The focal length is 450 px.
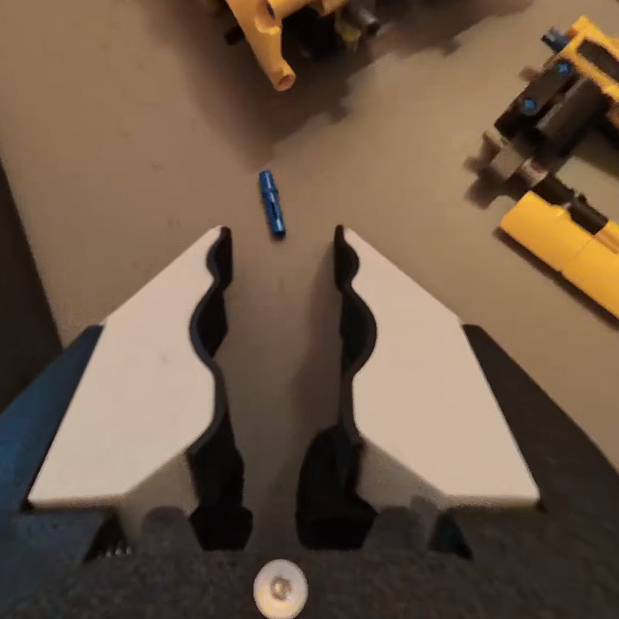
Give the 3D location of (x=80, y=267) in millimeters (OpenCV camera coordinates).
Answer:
(-86, -17, 163)

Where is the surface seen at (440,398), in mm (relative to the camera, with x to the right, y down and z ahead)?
(22, 15, 80)

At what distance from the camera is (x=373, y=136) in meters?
0.162

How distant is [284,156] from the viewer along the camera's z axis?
16.4 cm

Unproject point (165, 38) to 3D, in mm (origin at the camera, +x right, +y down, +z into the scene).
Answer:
(-60, -113, 175)

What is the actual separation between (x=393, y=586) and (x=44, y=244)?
0.168 m

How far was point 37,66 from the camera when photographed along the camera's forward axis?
0.178 metres

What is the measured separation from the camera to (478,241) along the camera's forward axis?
0.154m

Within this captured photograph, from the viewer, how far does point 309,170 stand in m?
0.162

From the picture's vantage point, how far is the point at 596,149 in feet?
0.507

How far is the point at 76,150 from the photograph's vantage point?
0.171 m

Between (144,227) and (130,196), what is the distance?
0.014 metres

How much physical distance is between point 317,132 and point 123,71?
0.282 ft

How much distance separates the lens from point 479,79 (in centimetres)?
16.2

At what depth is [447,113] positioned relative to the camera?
6.34 inches
